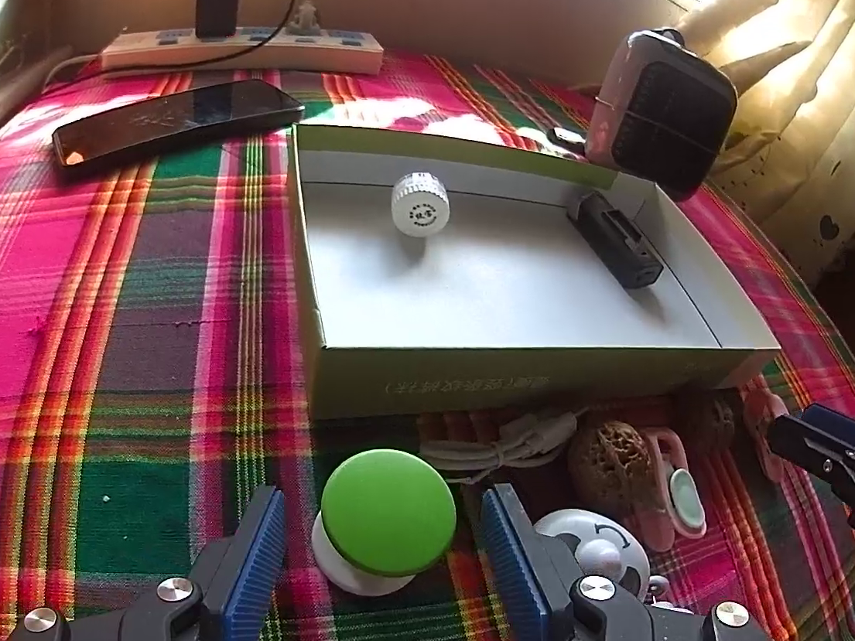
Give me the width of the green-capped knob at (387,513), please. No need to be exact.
3 centimeters

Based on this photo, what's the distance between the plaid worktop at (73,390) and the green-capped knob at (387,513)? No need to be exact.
12 centimeters

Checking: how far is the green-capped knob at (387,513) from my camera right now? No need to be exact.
11 centimeters

